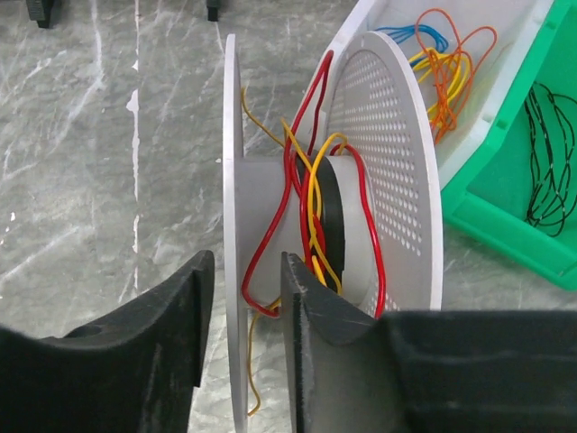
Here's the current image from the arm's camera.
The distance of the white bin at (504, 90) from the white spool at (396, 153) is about 174 millimetres.
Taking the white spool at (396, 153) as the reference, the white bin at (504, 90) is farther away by 124 millimetres.
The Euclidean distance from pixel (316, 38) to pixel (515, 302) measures 282 millimetres.
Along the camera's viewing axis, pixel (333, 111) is 228 millimetres out.
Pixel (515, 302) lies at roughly 323 millimetres from the camera.
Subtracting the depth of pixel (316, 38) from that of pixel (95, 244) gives -57 millimetres.
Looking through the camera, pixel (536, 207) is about 331 millimetres away.
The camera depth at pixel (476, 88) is 311 millimetres.
